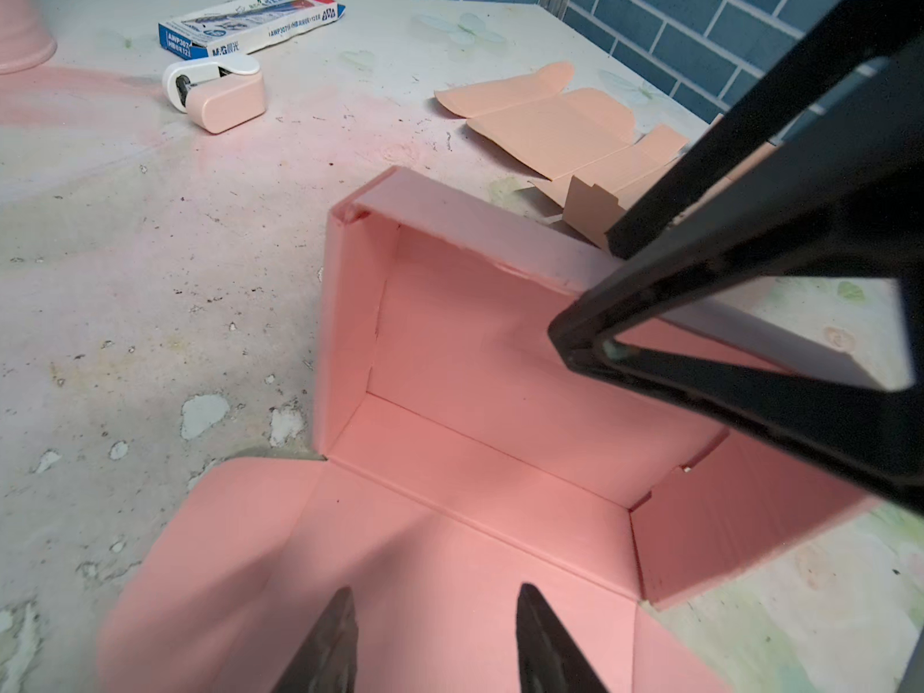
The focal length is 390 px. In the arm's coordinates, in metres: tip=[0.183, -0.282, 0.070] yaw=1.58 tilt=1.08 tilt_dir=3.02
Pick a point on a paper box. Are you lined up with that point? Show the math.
Paper box: pixel (492, 371)
Going straight down, the gripper lands at: (389, 626)
Offset right in the picture ~ 0.033 m
Offset up in the picture ~ 0.082 m
Picture right, in the arm's axes = (cos(yaw), sin(yaw)) = (cos(1.58), sin(1.58)) = (-0.009, 1.000)
Picture up, in the arm's axes = (-sin(yaw), cos(yaw)) = (-1.000, -0.009)
Move = offset right * picture right + offset up * picture up = 0.033 * (-0.009, 1.000) + 0.082 * (-1.000, -0.009) = (-0.082, 0.032) m
Goal = tip + move = (0.183, -0.282) + (-0.082, 0.032) = (0.101, -0.250) m
Length of the move = sqrt((-0.082)**2 + 0.032**2) = 0.088 m
Lined up (within 0.02 m)? 0.088 >= 0.02, so no
